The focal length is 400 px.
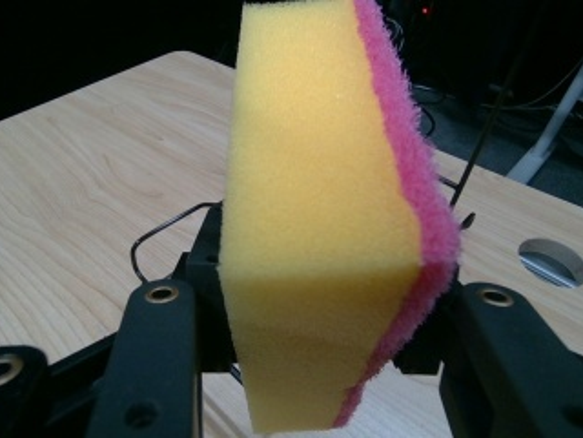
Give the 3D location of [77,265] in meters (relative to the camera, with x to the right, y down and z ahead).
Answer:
(-0.168, 0.036, 0.301)

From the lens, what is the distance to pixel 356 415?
23.2 centimetres

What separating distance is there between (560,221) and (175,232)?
13.16 inches

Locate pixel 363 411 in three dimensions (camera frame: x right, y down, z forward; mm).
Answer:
(42, 113, 234)

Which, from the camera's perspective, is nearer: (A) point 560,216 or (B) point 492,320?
(B) point 492,320

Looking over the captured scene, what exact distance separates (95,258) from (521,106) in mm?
1877

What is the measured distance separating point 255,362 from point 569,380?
45mm

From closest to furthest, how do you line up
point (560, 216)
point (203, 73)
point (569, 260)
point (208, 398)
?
point (208, 398) → point (569, 260) → point (560, 216) → point (203, 73)

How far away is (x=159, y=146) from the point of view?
41.6 cm

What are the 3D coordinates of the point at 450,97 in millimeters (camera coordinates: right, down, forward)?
(736, -561, 1865)

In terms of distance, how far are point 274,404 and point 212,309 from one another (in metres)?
0.024

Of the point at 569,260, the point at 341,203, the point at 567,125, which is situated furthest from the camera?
the point at 567,125

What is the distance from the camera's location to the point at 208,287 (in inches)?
3.16

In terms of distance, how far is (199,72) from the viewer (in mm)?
543

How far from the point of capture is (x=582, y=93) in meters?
1.335

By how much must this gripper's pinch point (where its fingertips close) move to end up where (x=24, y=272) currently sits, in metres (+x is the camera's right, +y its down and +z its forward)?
(-0.210, 0.033, 0.181)

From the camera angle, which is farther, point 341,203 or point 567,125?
point 567,125

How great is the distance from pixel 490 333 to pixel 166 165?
1.222 ft

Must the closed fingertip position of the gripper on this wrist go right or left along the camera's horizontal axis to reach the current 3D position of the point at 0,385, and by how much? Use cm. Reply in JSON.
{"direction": "left", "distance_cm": 4.5}

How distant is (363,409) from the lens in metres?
0.235

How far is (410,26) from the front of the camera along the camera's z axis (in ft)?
5.866

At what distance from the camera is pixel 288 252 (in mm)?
43

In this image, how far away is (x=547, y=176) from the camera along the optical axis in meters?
1.529

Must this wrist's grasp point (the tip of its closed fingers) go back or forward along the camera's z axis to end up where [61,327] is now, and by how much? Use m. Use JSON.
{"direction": "forward", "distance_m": 0.151}

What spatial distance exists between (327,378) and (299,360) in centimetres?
1.1

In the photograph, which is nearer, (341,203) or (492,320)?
(341,203)

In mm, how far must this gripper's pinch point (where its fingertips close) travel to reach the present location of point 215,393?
166
